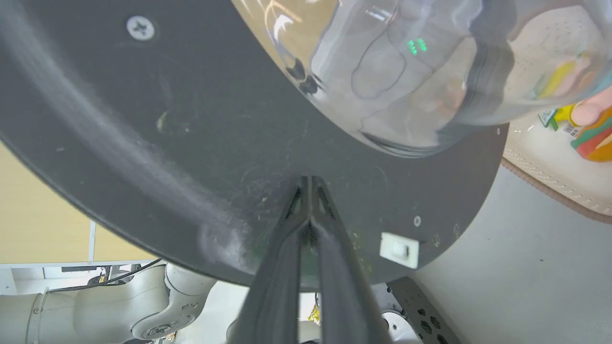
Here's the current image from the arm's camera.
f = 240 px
depth separation point 557,241 to point 501,226 (inches) = 2.6
depth separation point 565,254 to point 519,219 (inches) = 2.3
point 506,215 depth estimate (inches) = 17.6
